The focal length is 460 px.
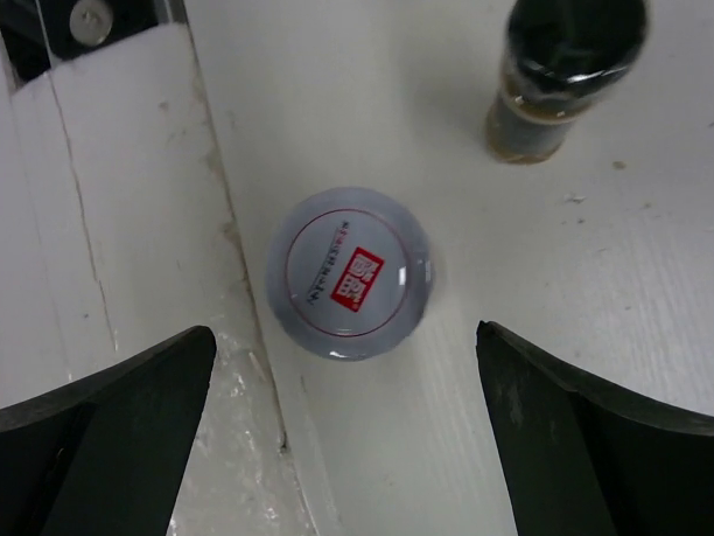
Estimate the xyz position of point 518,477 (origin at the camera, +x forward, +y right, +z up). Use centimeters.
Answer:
(11.0, 3.9, -5.1)

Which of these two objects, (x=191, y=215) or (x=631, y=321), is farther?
(x=191, y=215)

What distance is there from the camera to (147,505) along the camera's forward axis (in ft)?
0.336

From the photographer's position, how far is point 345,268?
16.1 cm

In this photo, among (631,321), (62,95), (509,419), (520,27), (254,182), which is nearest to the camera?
(509,419)

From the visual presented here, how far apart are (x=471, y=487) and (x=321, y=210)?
0.171 metres

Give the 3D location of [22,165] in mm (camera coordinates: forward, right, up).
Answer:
(296, -215, 66)

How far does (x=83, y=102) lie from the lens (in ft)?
0.947

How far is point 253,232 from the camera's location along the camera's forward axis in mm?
266

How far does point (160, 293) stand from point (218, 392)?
69mm

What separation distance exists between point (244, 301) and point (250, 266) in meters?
0.020

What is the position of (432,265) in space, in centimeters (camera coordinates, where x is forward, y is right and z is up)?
(24.6, 4.0, 0.1)

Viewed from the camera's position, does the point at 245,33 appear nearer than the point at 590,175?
No

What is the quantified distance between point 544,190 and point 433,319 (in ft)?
0.287

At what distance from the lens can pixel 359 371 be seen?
0.253 m

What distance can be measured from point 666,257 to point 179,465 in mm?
232

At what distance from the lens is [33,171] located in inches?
11.59

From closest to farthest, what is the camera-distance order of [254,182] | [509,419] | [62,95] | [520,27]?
[509,419] → [520,27] → [254,182] → [62,95]

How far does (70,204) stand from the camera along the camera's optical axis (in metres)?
0.288

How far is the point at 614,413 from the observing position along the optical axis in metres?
0.074

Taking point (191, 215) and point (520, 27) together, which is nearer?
point (520, 27)

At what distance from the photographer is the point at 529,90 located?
14.9 centimetres

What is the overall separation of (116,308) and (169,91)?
13.5cm
